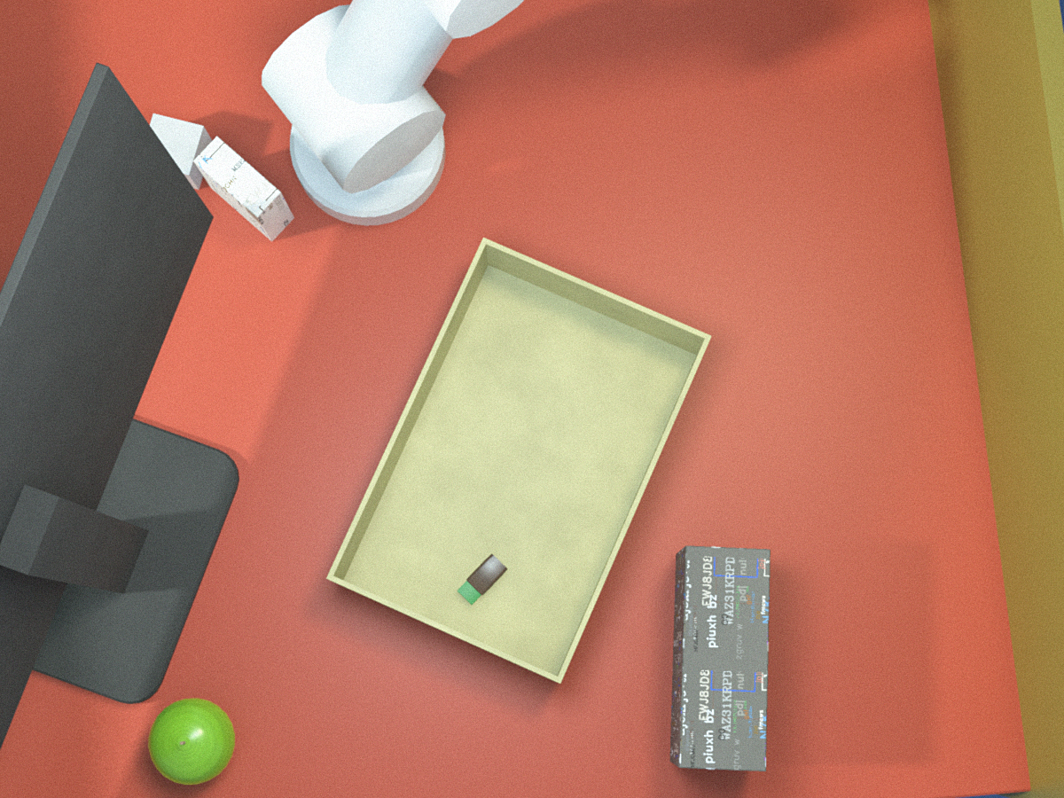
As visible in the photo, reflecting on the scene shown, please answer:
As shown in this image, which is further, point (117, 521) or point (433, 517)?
point (433, 517)

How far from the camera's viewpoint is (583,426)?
1428 millimetres

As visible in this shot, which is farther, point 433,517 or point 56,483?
point 433,517

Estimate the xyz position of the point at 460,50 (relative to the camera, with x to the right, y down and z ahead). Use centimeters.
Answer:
(-6.2, -30.3, 148.3)

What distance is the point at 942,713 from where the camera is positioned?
139.3cm

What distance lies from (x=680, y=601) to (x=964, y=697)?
0.835 ft

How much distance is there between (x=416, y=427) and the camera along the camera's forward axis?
4.683 feet

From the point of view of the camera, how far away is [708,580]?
1315 mm

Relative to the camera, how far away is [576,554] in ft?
4.63

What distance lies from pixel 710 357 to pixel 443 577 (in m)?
0.29

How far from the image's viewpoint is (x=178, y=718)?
1336 mm

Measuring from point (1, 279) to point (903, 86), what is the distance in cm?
79.0

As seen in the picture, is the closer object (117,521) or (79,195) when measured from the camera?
(79,195)

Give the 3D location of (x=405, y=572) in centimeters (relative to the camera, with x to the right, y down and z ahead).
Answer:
(-10.4, 14.3, 140.8)

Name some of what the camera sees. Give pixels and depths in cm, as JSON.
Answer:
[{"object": "monitor", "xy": [81, 410], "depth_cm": 121.0}]

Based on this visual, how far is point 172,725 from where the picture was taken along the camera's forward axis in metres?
1.33

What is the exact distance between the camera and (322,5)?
4.887ft

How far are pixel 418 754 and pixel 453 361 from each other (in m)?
0.33
